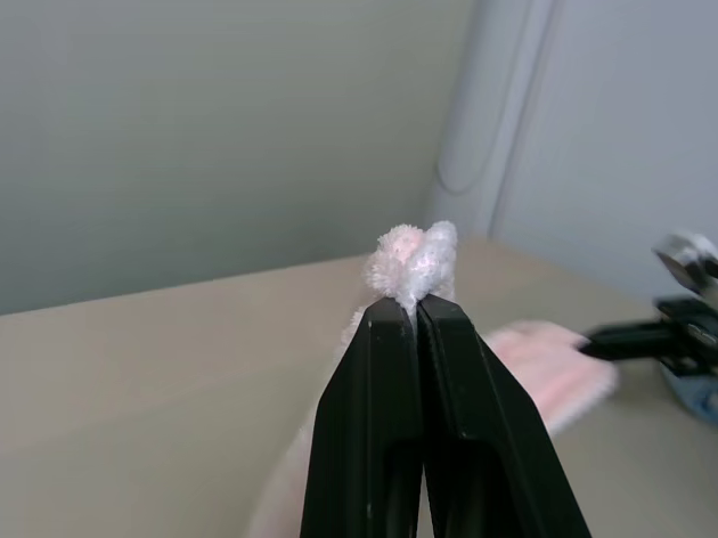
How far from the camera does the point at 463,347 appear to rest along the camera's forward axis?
71 millimetres

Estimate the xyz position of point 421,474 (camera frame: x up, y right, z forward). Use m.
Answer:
(-0.029, 0.009, 0.062)

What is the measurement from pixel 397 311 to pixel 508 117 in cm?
97.6

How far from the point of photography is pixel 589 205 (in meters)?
0.862

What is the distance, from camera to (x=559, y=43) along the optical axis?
0.854 metres

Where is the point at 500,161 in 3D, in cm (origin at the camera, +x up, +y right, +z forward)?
(23.5, 30.9, 98.0)

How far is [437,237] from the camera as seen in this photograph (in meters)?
0.105

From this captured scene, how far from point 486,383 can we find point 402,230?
5.2cm

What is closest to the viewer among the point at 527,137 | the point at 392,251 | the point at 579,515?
the point at 579,515

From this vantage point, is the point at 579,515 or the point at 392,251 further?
the point at 392,251

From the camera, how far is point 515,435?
6.0cm

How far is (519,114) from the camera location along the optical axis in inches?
36.67

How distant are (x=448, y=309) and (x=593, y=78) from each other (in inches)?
36.39

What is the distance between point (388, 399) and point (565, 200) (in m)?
0.939

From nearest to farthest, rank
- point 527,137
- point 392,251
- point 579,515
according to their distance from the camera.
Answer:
point 579,515, point 392,251, point 527,137

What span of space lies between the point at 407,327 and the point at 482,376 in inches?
0.61

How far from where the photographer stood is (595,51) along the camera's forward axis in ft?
2.677

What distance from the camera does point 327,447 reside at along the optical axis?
61 millimetres

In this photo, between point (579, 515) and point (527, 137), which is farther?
point (527, 137)

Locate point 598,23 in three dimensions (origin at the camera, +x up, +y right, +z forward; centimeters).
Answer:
(44.4, 43.3, 80.4)

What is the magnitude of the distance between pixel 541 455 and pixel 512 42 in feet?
3.357

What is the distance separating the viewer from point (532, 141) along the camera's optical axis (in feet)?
3.024
